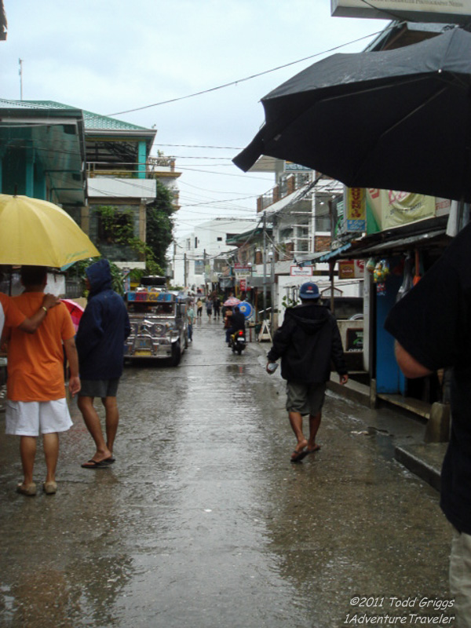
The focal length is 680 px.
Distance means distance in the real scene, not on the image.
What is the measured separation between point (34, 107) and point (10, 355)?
10228 mm

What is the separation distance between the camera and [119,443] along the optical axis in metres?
8.34

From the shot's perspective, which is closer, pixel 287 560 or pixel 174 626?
pixel 174 626

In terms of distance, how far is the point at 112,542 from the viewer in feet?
16.1

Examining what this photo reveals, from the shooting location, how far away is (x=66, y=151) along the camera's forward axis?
56.3ft

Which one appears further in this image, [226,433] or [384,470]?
[226,433]

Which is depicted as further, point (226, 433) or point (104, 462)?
point (226, 433)

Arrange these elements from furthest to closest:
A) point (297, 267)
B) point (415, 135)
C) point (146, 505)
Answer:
point (297, 267), point (146, 505), point (415, 135)

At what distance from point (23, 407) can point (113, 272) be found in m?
20.2

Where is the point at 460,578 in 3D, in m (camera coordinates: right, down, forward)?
(0.80, 0.95, 2.44)

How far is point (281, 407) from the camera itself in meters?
11.5

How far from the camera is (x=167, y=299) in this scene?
65.2ft

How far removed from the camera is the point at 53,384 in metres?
5.79

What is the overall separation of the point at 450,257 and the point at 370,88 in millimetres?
1722

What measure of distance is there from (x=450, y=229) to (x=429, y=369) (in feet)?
12.8

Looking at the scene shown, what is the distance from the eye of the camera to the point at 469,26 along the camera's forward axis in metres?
5.45

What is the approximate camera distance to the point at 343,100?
12.8 feet

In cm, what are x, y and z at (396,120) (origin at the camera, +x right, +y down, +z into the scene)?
(98, -118, 418)

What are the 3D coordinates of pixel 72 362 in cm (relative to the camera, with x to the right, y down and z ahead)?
(-145, 43, 607)

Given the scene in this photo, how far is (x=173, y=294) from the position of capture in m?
19.9

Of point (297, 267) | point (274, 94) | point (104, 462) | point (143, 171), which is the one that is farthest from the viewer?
point (143, 171)

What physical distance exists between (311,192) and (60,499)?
2351 cm

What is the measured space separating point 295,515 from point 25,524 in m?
2.12
